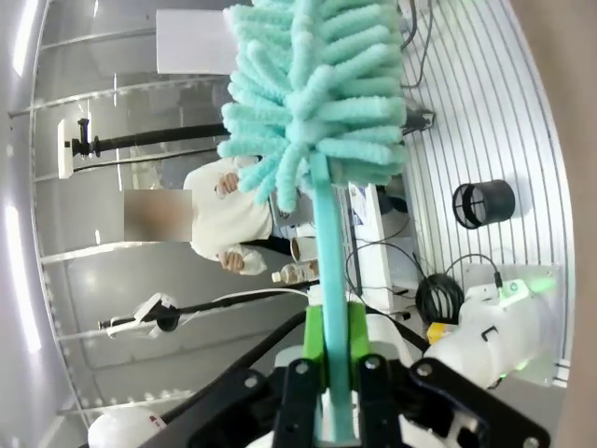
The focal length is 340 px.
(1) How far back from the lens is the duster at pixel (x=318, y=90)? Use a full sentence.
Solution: The distance from the camera to the duster at pixel (x=318, y=90) is 0.12 metres.
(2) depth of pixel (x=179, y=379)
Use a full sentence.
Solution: From the viewpoint of this photo, pixel (x=179, y=379) is 2.20 metres away.
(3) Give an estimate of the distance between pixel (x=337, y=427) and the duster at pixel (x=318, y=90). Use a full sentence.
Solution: The vector from pixel (x=337, y=427) to the duster at pixel (x=318, y=90) has a length of 0.13 metres.
